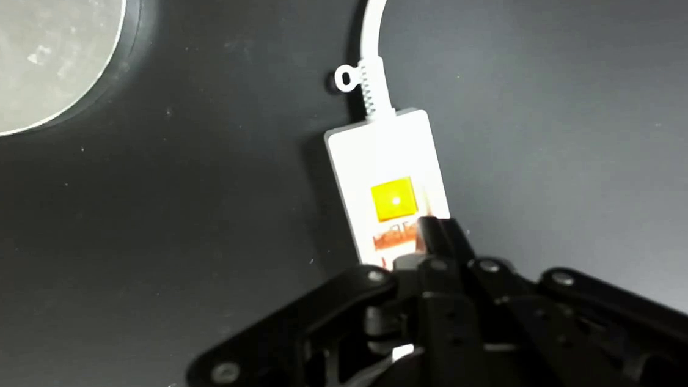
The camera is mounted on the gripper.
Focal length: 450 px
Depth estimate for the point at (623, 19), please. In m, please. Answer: 0.249 m.
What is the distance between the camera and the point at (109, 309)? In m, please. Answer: 0.254 m.
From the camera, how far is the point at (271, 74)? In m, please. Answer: 0.237 m.
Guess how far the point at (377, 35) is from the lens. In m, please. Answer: 0.223 m.
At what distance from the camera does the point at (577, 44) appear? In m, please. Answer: 0.250 m.
